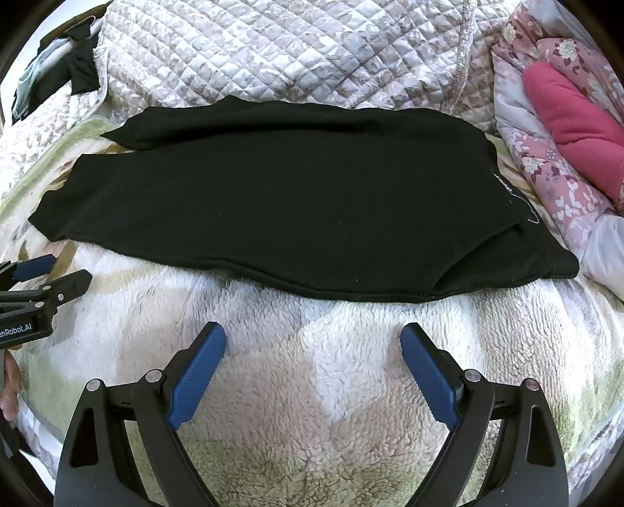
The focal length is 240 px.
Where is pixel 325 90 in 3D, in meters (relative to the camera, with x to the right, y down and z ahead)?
(0.026, -0.292, 0.335)

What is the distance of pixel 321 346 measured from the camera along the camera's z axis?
107 millimetres

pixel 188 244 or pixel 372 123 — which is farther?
pixel 372 123

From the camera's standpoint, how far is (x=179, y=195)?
0.156 meters

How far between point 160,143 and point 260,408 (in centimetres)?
33.3

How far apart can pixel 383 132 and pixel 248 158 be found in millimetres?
145

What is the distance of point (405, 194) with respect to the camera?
0.155 m

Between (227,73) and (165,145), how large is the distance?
0.198 meters

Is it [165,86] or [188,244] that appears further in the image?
[165,86]

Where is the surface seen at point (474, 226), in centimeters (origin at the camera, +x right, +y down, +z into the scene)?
(11.1, -2.4, 13.5)

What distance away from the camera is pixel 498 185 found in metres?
0.162

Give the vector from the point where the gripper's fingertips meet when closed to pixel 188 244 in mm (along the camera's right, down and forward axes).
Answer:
(-74, -47, 1)

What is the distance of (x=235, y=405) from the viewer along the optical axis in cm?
8.9

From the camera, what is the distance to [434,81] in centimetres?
28.4

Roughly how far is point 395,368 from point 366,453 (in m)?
0.042

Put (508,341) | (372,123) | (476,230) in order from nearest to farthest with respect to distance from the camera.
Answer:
(508,341), (476,230), (372,123)

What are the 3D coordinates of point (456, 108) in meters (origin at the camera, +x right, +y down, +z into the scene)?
(0.275, -0.288, 0.321)

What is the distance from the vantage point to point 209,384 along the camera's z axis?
0.094 metres

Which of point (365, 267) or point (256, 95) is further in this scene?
point (256, 95)

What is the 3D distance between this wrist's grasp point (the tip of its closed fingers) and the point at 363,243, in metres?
0.055

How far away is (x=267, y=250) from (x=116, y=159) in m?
0.303

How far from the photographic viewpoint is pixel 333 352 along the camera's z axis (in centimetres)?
10.4

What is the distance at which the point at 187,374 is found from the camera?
69 mm

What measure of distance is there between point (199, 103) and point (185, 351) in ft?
1.548

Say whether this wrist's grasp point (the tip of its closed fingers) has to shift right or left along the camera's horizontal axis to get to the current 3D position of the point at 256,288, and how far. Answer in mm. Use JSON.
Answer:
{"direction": "left", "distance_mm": 30}

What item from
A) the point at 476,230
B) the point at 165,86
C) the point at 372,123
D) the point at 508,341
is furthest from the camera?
the point at 165,86

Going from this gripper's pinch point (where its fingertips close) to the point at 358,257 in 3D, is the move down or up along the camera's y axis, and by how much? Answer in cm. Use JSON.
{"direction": "up", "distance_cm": 3.9}
